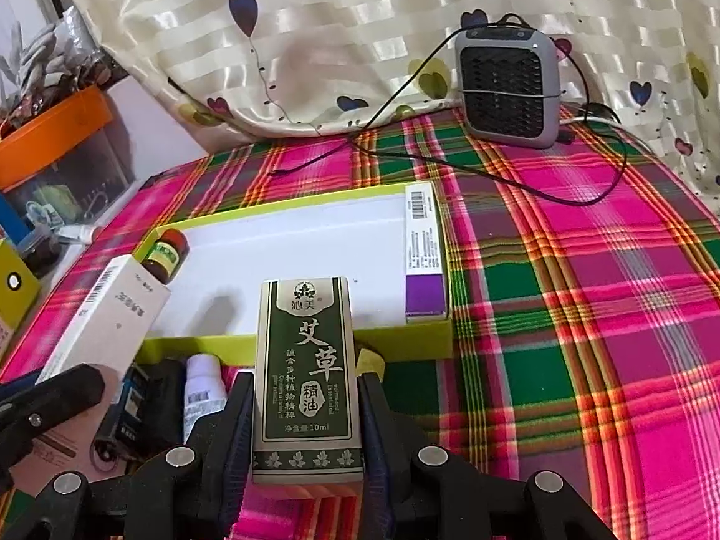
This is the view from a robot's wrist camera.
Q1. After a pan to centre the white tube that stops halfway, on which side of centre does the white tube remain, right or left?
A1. left

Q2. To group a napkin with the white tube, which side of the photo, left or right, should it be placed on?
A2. left

